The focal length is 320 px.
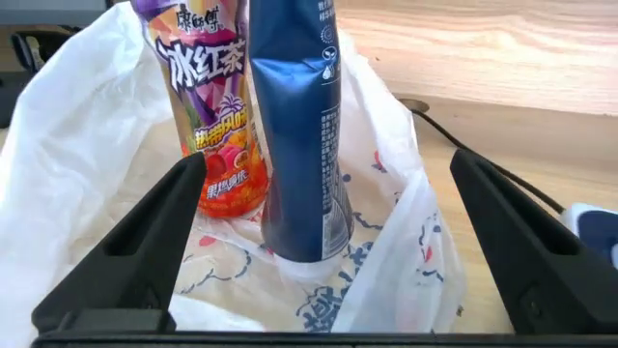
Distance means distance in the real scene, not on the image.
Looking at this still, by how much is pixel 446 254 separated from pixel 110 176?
0.776ft

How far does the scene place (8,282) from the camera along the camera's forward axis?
0.475 feet

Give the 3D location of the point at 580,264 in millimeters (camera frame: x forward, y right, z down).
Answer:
(72, 63, 22)

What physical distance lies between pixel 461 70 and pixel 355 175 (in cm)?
24.0

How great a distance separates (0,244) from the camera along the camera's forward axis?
0.499 ft

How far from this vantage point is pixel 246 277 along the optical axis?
19.8cm

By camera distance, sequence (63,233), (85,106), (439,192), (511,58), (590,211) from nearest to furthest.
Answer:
1. (590,211)
2. (63,233)
3. (85,106)
4. (439,192)
5. (511,58)

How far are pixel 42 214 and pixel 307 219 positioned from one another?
148 mm

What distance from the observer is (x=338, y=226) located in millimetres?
159

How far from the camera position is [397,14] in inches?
14.85

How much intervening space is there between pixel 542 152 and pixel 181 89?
13.35 inches

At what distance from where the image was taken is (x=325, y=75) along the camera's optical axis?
0.346 feet

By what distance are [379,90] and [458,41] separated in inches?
8.28

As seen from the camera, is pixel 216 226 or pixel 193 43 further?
pixel 216 226

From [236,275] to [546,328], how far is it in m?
0.164

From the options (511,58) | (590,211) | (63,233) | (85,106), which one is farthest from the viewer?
(511,58)

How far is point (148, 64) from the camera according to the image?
0.252 m

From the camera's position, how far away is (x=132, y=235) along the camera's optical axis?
8.2cm

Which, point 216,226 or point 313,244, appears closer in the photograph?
point 313,244

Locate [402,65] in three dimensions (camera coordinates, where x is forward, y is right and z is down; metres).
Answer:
(0.412, 0.122, -0.139)

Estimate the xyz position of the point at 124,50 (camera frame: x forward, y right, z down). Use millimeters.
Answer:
(236, -139, -91)

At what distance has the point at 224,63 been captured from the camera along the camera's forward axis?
179 millimetres

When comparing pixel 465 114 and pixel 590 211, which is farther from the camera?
pixel 465 114
